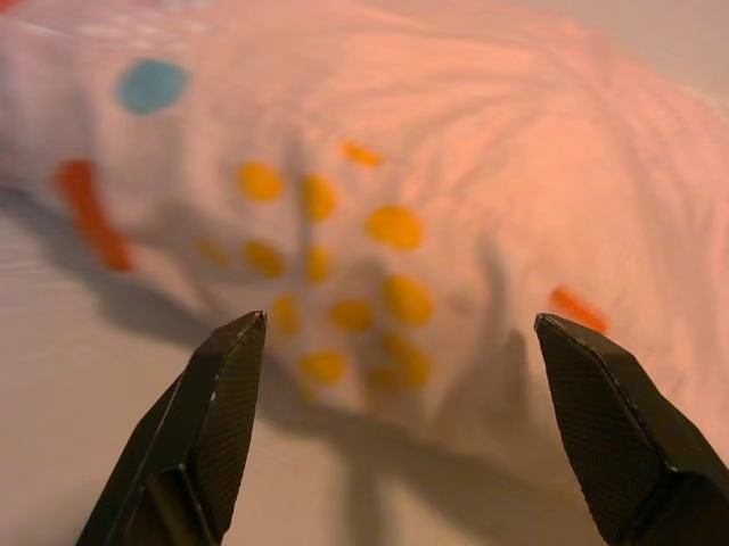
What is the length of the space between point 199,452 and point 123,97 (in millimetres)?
128

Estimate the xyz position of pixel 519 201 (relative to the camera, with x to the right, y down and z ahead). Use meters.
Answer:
(0.043, -0.018, 0.127)

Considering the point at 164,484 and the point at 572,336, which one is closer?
the point at 164,484

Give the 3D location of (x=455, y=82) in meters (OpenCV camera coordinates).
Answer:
(0.029, -0.061, 0.150)

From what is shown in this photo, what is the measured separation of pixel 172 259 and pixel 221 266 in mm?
21

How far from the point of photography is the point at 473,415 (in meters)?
0.13

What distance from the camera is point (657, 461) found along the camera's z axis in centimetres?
6.7

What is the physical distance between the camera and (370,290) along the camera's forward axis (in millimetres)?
123

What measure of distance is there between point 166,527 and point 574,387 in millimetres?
76

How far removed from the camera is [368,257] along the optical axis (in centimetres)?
12.2

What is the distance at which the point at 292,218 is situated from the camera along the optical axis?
12.8cm

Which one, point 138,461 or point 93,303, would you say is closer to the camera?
point 138,461

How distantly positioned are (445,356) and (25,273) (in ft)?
0.74

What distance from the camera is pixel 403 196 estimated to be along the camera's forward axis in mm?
123

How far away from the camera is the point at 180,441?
0.07 metres

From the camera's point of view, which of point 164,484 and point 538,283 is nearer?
point 164,484

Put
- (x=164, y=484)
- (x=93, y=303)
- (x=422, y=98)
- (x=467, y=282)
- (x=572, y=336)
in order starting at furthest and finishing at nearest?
1. (x=93, y=303)
2. (x=422, y=98)
3. (x=467, y=282)
4. (x=572, y=336)
5. (x=164, y=484)

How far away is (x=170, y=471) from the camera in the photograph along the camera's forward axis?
6.5 centimetres

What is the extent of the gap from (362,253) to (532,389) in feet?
0.18

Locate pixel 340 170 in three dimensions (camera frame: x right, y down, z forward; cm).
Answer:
(-0.7, -2.7, 12.7)

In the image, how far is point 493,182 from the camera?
0.417 ft

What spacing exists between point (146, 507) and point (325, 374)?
0.08 meters

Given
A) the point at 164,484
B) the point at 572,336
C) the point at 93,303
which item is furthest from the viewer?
the point at 93,303
